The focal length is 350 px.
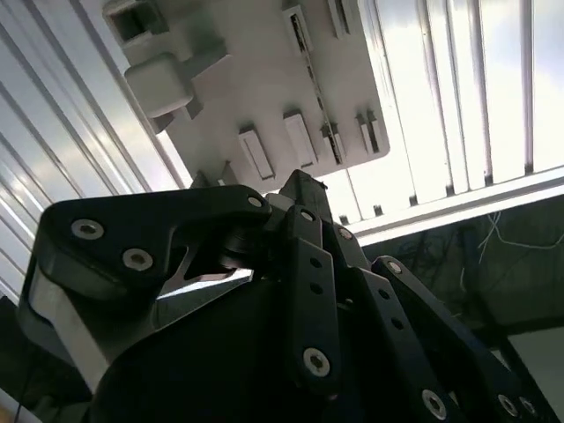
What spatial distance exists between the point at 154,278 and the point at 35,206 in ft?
1.427

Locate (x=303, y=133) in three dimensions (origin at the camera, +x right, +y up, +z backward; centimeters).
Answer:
(2.2, 7.2, -33.5)

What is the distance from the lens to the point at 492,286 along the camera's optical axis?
1.494 m

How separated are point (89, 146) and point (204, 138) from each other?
0.129 meters

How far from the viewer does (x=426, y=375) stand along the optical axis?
7.3 centimetres

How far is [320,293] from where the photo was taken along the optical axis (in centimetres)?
8.6

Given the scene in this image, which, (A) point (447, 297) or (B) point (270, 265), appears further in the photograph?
(A) point (447, 297)

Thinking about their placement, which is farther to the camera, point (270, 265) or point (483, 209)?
point (483, 209)

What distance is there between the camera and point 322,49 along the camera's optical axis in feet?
0.997

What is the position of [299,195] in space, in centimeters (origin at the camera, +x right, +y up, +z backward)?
(0.8, 0.6, -14.9)

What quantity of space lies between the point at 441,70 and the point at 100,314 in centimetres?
33.9

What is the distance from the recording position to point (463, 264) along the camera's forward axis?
4.711 feet

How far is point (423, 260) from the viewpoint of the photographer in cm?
142.8

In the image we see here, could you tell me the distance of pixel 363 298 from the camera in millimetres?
93

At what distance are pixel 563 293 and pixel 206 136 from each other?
180.1cm

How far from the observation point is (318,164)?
0.354 meters

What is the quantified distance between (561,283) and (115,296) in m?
1.900

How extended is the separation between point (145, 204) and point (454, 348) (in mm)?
92

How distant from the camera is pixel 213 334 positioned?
2.75 inches

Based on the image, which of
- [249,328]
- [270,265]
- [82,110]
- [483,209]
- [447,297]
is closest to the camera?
[249,328]

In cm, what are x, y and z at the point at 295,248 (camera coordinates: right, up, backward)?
(0.4, -1.1, -9.7)

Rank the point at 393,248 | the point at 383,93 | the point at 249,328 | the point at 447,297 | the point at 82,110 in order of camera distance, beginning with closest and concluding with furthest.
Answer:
the point at 249,328 < the point at 383,93 < the point at 82,110 < the point at 393,248 < the point at 447,297

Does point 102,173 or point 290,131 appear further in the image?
point 102,173
